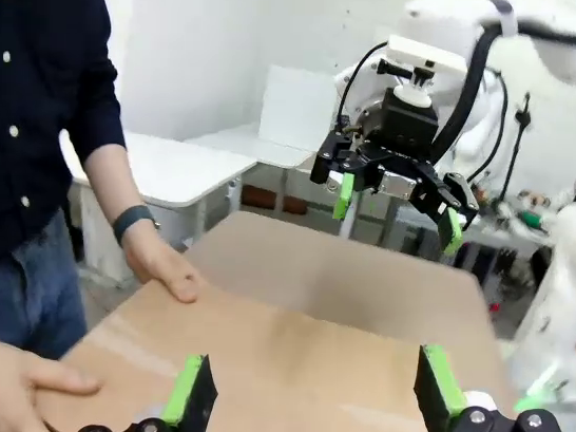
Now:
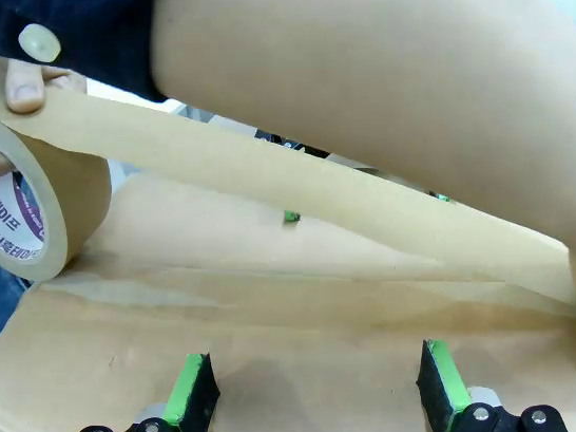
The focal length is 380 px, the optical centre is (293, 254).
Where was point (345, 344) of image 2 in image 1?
out of view
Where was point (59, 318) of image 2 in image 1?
[110, 368]
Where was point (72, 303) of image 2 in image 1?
[120, 361]
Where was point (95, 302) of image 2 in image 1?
[137, 366]
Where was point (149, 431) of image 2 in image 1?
on the gripper
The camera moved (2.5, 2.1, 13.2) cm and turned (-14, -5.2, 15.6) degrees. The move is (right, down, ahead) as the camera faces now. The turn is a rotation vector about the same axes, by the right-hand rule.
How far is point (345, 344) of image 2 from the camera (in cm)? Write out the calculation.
Match in image 1: out of view, so can't triangulate
Depth by eye ≈ 15.8 cm
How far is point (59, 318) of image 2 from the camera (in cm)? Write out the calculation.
Match in image 1: (110, 368)
Lens distortion: too large to triangulate
Depth by eye ≈ 18.2 cm
